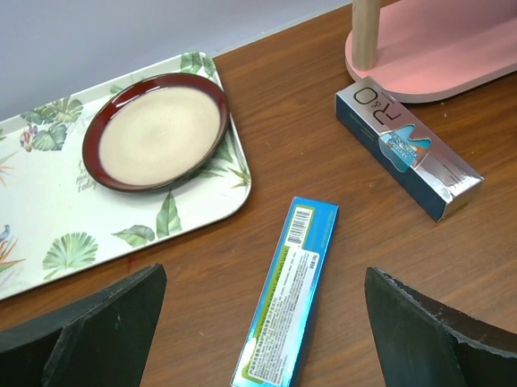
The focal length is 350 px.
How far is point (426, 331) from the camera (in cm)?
8.8
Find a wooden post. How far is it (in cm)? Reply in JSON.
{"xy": [361, 27], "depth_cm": 39.4}
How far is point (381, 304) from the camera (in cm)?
12.4
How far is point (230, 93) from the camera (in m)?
0.504
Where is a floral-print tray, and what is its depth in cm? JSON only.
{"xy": [59, 223], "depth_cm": 44.1}
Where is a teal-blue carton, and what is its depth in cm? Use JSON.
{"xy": [272, 357], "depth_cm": 29.3}
